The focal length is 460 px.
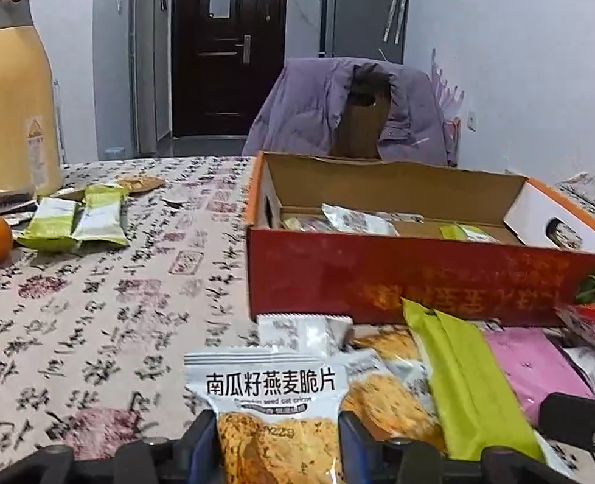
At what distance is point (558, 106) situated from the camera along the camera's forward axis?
4.297 feet

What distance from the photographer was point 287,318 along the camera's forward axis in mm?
296

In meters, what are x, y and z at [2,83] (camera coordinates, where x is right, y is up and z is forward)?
(-0.367, 0.218, 0.467)

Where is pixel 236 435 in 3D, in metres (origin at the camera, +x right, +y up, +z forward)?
(-0.019, -0.060, 0.133)

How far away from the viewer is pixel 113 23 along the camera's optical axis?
270.7cm

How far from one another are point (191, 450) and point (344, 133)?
130.3 centimetres

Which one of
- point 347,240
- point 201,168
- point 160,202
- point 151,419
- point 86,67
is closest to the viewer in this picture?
point 151,419

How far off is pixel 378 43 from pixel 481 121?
4.532 feet

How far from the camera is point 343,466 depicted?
11.9 centimetres

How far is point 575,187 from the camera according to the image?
2.610 ft

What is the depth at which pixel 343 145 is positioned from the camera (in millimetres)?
1355

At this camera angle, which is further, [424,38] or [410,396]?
[424,38]

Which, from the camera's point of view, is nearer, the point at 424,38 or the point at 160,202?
the point at 160,202

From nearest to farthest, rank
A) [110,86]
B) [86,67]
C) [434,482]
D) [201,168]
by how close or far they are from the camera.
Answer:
[434,482] < [201,168] < [86,67] < [110,86]

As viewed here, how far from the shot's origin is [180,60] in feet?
14.502

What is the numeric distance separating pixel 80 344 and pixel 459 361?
0.778 ft

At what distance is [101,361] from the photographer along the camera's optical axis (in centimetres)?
26.2

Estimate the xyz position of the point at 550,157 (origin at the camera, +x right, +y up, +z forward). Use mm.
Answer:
(863, 315, 1374)

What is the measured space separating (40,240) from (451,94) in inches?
88.09

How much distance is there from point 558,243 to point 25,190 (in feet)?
1.971

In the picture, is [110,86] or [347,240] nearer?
[347,240]

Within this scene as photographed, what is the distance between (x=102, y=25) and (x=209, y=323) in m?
2.880

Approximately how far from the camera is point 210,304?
332 millimetres
